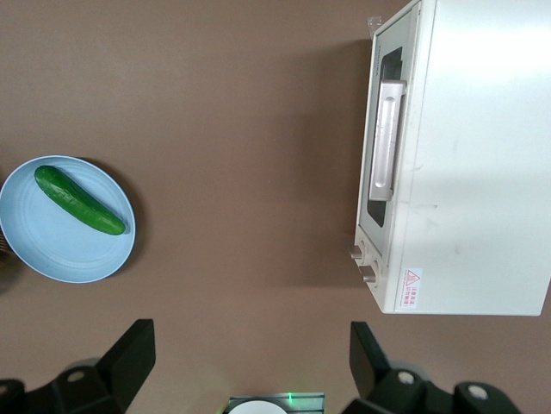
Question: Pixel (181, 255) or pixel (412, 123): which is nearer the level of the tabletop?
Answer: pixel (181, 255)

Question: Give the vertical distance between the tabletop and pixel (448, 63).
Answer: 211 mm

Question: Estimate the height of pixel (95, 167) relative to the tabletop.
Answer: 20 mm

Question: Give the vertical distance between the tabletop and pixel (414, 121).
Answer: 208 mm

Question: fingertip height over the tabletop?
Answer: 429 mm

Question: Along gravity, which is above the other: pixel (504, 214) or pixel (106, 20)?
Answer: pixel (504, 214)

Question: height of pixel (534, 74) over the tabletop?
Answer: 212 mm

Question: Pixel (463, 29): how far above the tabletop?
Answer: 212 mm

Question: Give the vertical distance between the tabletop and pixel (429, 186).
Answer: 209 mm

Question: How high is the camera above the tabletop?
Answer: 564 mm

